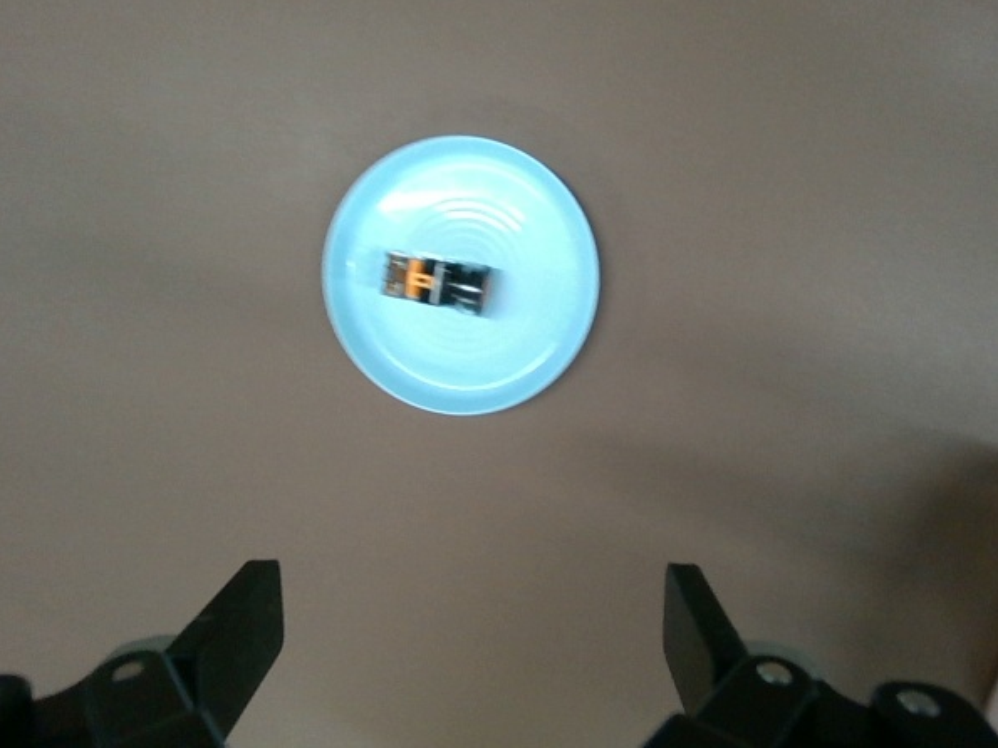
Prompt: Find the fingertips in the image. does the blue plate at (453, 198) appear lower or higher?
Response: higher

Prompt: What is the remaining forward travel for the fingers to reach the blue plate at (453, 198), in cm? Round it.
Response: approximately 29 centimetres

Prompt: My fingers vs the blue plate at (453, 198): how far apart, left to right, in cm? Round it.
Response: 3 centimetres to the left

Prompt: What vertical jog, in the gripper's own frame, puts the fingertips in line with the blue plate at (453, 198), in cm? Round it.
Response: 14 centimetres up

